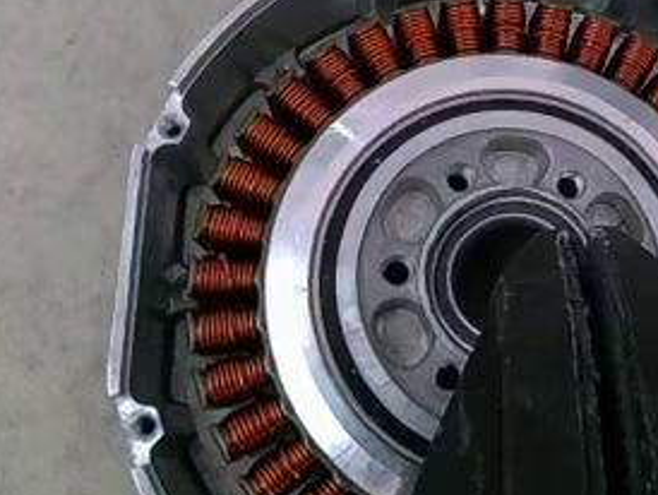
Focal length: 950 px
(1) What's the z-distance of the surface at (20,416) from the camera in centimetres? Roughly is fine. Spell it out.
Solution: Fifteen centimetres
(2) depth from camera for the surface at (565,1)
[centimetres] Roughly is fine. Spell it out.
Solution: Thirteen centimetres
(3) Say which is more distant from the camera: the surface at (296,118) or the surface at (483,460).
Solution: The surface at (296,118)
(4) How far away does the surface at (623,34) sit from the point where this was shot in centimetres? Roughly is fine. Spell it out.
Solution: Twelve centimetres
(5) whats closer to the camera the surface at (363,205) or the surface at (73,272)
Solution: The surface at (363,205)
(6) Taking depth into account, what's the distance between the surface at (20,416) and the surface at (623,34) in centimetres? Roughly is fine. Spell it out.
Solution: Ten centimetres
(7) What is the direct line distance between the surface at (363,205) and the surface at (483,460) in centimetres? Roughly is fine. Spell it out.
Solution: Five centimetres
